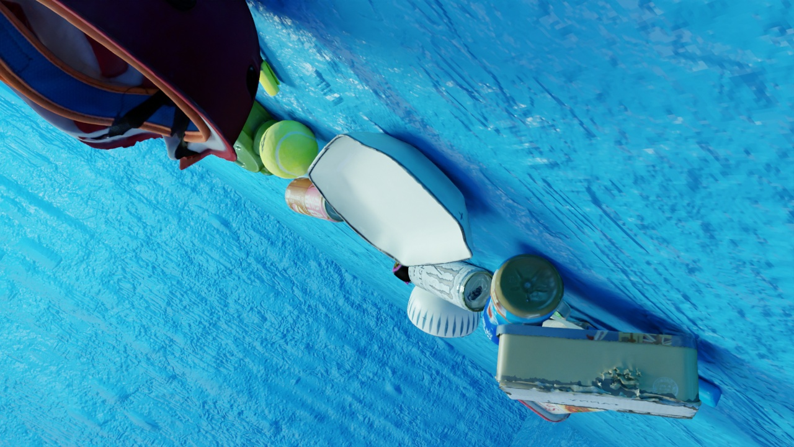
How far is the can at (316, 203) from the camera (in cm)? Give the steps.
Edge pixels: (298, 177), (334, 222)
Actual size parallel to the image plane ≈ 8.5 cm
Apparent size = √((334 − 298)² + (222 − 177)²) = 58 px
Focal length ≈ 570 px
Depth = focal length × actual size ÷ apparent size = 570 × 8.5 ÷ 58 = 83.5 cm
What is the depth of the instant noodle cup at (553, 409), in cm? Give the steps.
Edge pixels: (557, 313), (557, 422)
Actual size parallel to the image plane ≈ 13.3 cm
Apparent size = 422 − 313 = 109 px
Depth = focal length × actual size ÷ apparent size = 570 × 13.3 ÷ 109 = 69.6 cm
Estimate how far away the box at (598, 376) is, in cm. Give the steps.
Edge pixels: (496, 365), (698, 380)
Actual size parallel to the image plane ≈ 18.4 cm
Apparent size = √((698 − 496)² + (380 − 365)²) = 203 px
Depth = focal length × actual size ÷ apparent size = 570 × 18.4 ÷ 203 = 51.7 cm
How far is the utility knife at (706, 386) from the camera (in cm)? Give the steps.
Edge pixels: (551, 317), (720, 398)
Actual size parallel to the image plane ≈ 19.7 cm
Apparent size = √((720 − 551)² + (398 − 317)²) = 187 px
Depth = focal length × actual size ÷ apparent size = 570 × 19.7 ÷ 187 = 60.0 cm
